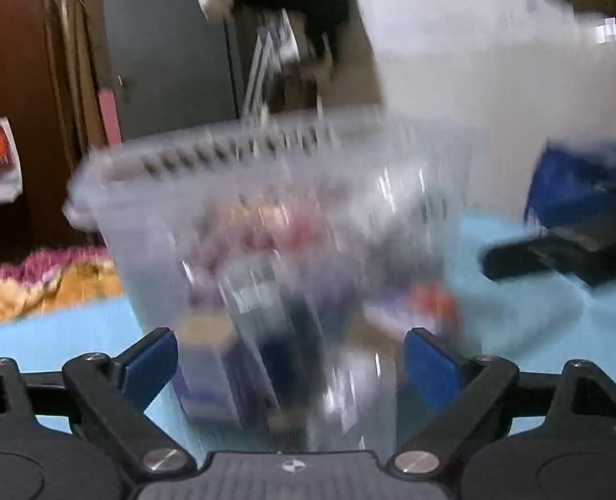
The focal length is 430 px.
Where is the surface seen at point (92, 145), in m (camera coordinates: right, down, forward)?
(-1.297, -0.629, 2.279)

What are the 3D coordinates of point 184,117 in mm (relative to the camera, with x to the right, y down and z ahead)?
(-778, -835, 2522)

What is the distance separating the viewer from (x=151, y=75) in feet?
7.67

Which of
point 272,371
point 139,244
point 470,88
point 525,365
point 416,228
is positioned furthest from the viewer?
point 470,88

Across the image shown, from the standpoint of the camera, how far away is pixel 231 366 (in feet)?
0.62

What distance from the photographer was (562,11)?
61.1 cm

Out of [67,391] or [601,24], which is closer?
[67,391]

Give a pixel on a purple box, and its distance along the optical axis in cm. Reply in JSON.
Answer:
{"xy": [210, 375], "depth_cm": 19.2}

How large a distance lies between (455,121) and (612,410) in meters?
1.04

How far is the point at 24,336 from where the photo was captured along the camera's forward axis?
0.999ft

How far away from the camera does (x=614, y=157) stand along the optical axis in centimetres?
60.8

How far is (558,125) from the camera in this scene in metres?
0.72

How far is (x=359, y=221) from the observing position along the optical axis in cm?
25.0

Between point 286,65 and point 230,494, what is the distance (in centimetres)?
152.3

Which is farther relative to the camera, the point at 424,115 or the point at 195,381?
the point at 424,115

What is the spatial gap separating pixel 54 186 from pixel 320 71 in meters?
1.56

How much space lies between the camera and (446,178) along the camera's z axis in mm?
277

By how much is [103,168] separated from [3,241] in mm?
2215

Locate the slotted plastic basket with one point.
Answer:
(267, 152)
